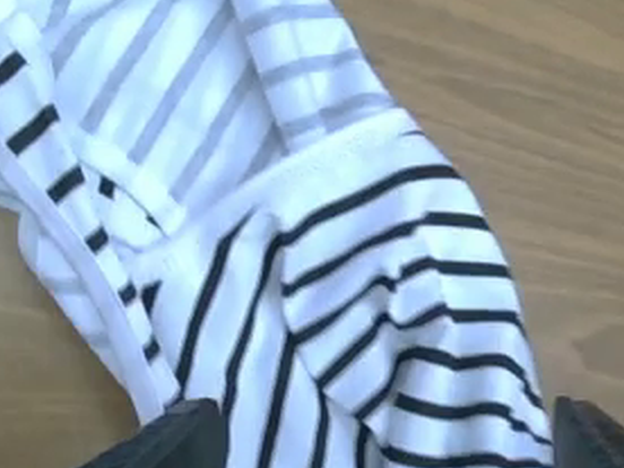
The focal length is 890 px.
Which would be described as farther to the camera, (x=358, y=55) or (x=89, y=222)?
(x=358, y=55)

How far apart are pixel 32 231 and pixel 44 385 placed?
51 mm

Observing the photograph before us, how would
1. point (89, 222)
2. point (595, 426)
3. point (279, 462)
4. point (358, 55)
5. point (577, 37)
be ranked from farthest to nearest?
point (577, 37)
point (358, 55)
point (279, 462)
point (89, 222)
point (595, 426)

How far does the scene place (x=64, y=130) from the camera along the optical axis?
0.915 feet

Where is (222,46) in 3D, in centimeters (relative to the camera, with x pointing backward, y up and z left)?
(-32.7, 6.6, 3.1)

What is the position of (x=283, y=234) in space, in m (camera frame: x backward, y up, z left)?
(-0.308, -0.001, 0.009)

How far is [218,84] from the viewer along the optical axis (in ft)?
1.072

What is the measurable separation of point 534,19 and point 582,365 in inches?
5.95

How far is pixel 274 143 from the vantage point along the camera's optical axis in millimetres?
332

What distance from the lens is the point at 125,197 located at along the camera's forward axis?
1.022 ft

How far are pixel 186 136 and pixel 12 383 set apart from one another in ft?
0.330

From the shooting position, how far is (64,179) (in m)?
0.277

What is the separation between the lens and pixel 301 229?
30.9 cm

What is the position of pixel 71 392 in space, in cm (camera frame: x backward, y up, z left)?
(-29.8, -5.2, 7.8)

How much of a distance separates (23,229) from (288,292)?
8.7 cm

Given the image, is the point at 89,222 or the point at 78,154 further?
the point at 78,154

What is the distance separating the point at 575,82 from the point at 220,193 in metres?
0.170

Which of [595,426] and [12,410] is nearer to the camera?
[595,426]

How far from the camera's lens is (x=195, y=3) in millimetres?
324

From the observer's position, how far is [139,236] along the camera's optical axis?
31.1 centimetres

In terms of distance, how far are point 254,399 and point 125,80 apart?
117 mm

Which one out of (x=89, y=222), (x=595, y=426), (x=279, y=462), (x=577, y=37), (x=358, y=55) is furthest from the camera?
(x=577, y=37)

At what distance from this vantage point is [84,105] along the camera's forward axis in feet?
1.015
